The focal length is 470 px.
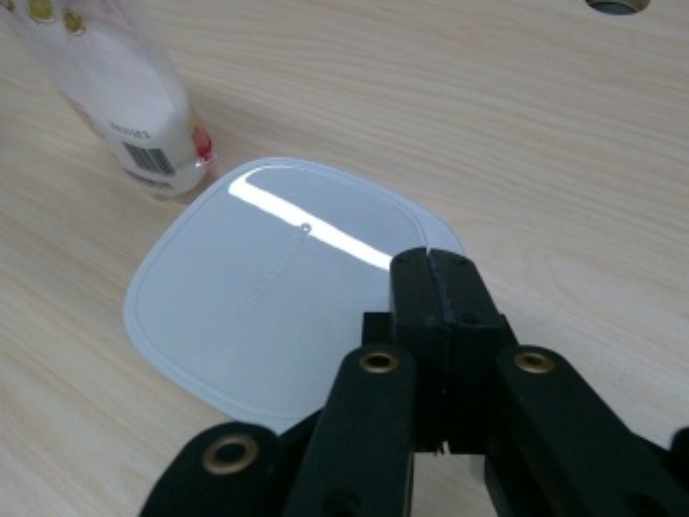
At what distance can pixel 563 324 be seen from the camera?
0.732 ft

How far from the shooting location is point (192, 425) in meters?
0.228

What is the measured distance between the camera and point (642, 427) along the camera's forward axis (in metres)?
0.193

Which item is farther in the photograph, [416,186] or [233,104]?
[233,104]

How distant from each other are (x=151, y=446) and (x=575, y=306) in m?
0.216

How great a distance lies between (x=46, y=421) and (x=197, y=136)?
0.161 m

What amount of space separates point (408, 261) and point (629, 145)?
236 millimetres

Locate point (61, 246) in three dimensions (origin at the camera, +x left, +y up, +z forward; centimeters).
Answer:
(17.2, 0.7, 30.1)

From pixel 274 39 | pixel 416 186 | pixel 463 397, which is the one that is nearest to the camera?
pixel 463 397

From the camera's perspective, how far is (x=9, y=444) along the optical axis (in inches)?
9.41

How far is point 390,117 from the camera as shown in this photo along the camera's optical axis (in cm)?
31.7

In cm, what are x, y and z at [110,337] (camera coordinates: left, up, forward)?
(12.4, -4.2, 26.1)

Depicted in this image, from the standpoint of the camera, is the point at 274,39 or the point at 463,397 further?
the point at 274,39

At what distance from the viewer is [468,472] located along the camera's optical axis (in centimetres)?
19.6

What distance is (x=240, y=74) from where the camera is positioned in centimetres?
36.6

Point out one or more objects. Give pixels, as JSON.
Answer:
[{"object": "white square-lidded container", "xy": [265, 283]}]

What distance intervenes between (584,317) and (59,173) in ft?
1.132

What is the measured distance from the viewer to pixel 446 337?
0.260 ft
